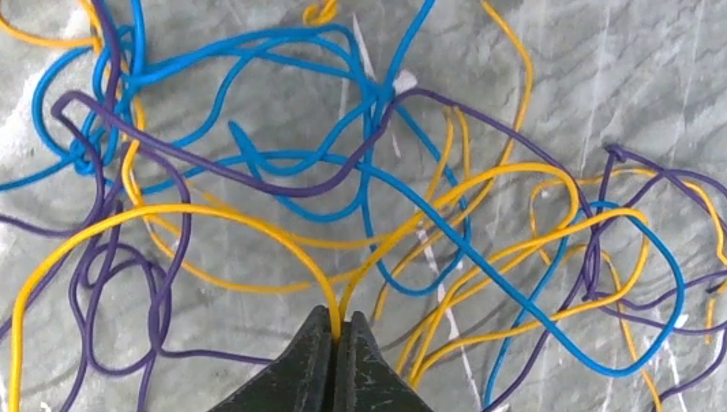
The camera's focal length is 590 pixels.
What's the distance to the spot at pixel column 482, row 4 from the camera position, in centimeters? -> about 18 cm
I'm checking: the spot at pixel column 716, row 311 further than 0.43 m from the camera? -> no
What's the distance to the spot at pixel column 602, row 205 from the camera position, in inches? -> about 8 in
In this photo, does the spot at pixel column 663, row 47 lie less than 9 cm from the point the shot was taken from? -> no
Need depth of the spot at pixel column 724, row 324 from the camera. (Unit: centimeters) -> about 23 cm
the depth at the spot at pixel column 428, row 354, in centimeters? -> about 20 cm
